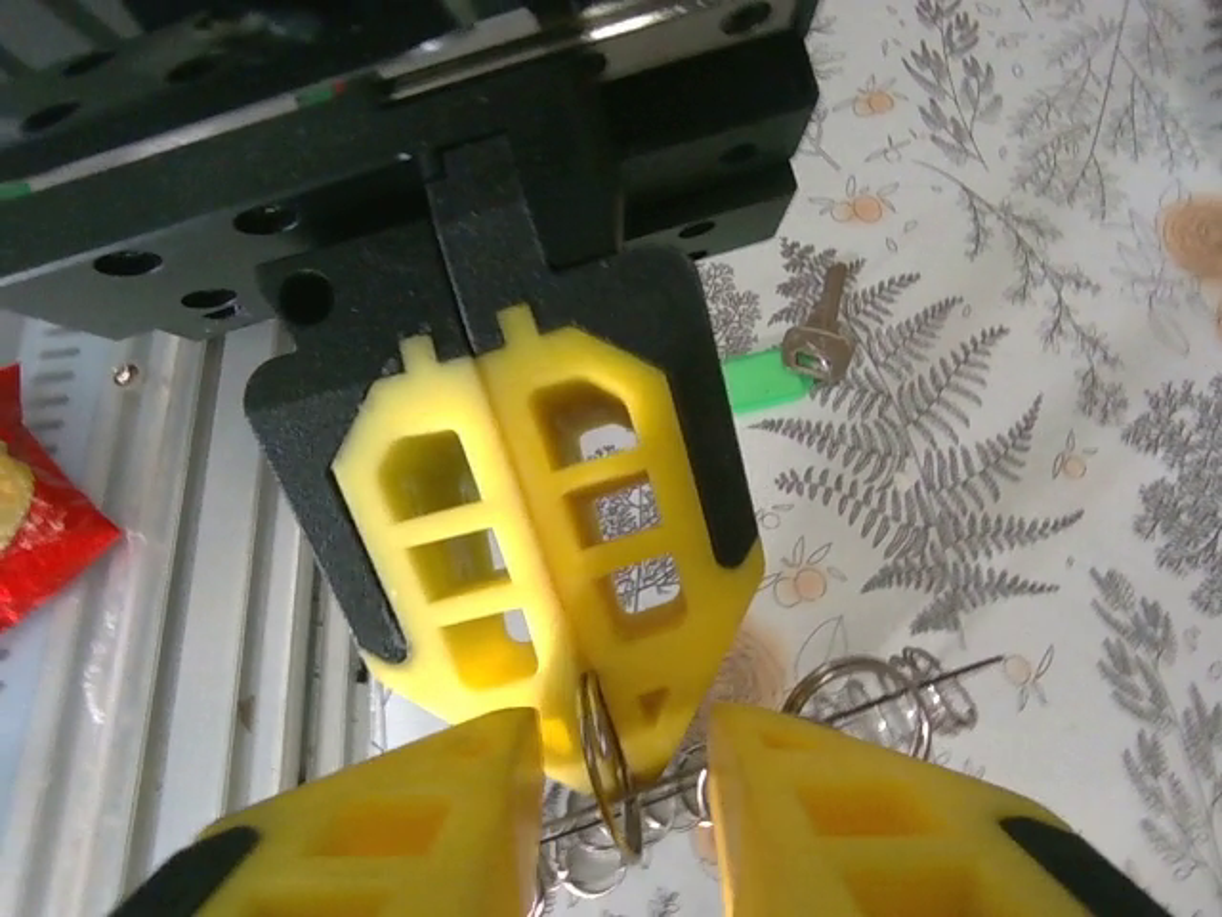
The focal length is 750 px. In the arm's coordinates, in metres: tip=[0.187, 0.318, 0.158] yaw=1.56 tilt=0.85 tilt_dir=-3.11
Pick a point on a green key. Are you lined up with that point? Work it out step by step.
Green key: at (820, 348)
Going straight down, the gripper lands at: (626, 742)
Error right in the picture: about 0.069 m
Error up in the picture: about 0.139 m
Picture right, in the arm's axes = (cos(yaw), sin(yaw)) = (cos(1.56), sin(1.56)) = (0.011, 1.000)
Picture up, in the arm's axes = (-sin(yaw), cos(yaw)) = (-1.000, 0.011)
Move = error right * picture right + error up * picture up = 0.069 * (0.011, 1.000) + 0.139 * (-1.000, 0.011) = (-0.138, 0.071) m
New position = tip + move = (0.187, 0.318) + (-0.138, 0.071) = (0.049, 0.389) m
Length of the move = sqrt((-0.138)^2 + 0.071^2) = 0.155 m
Lined up (within 0.02 m)? 0.155 >= 0.02, so no
